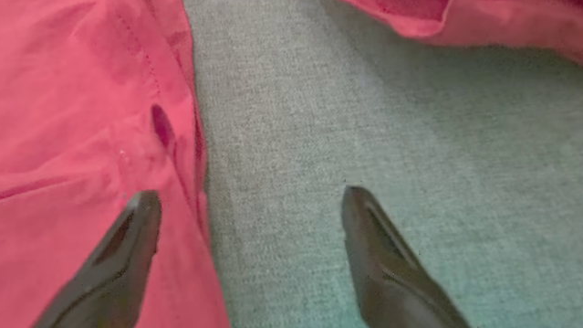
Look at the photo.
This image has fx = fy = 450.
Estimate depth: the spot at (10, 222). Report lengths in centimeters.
11.9 cm

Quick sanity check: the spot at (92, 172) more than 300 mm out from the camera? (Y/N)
N

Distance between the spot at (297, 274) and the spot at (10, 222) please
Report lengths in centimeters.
8.2 cm

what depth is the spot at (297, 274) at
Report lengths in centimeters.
12.0 cm

